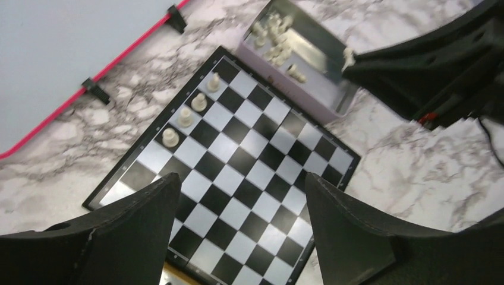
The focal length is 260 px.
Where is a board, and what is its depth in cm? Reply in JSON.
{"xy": [242, 158], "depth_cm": 36.0}
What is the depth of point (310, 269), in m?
0.378
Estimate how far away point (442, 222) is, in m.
0.461
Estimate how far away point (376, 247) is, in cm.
6.4
